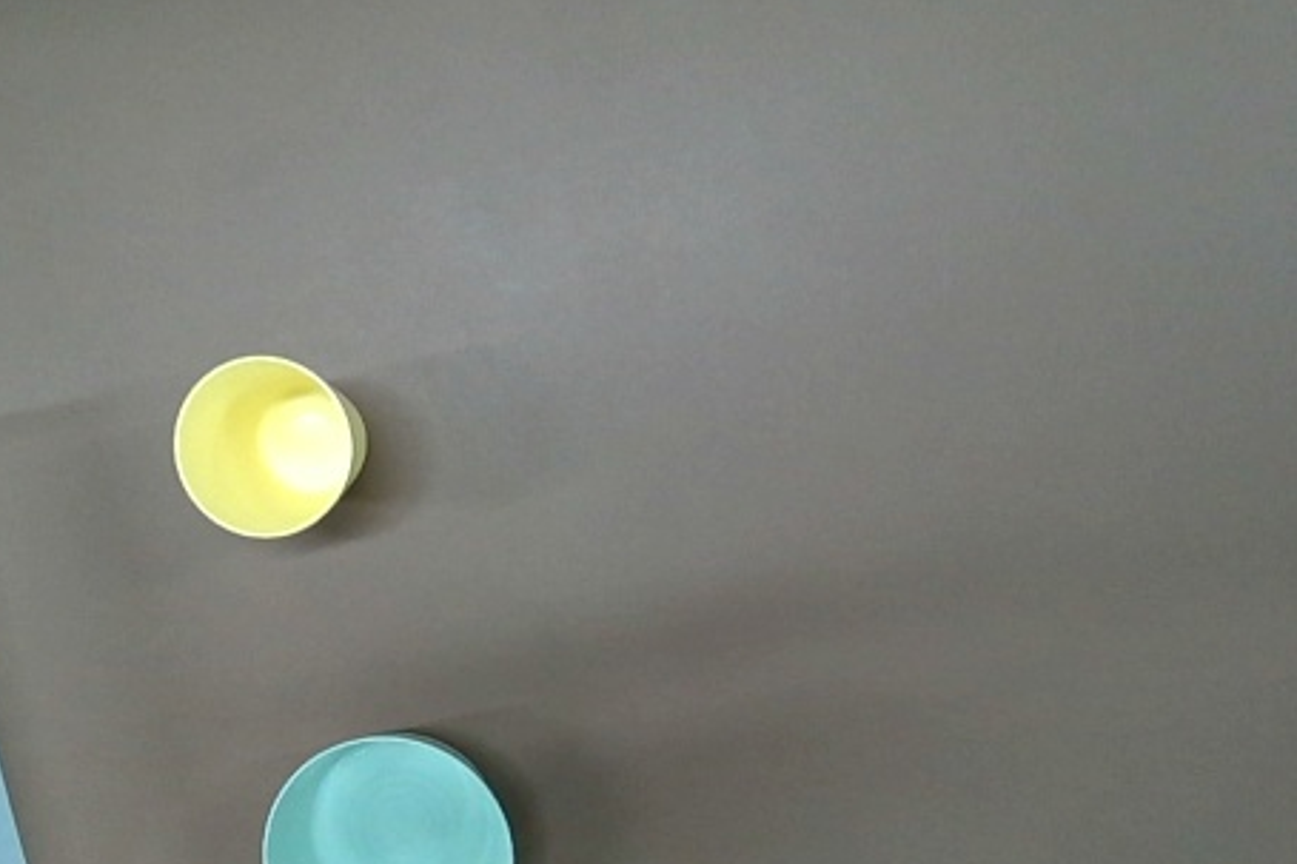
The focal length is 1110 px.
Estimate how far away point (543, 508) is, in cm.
54.4
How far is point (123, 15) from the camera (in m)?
0.52
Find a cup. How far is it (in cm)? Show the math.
Pixel: (266, 434)
Opposite edges: (201, 509), (326, 384)
Size in the image = √((326 - 201)² + (509 - 384)²) = 177 px
Real size ≈ 8.6 cm
Depth = focal length × real size / size in the image = 1110 × 8.6 / 177 = 53.9 cm
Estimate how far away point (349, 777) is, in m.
0.56
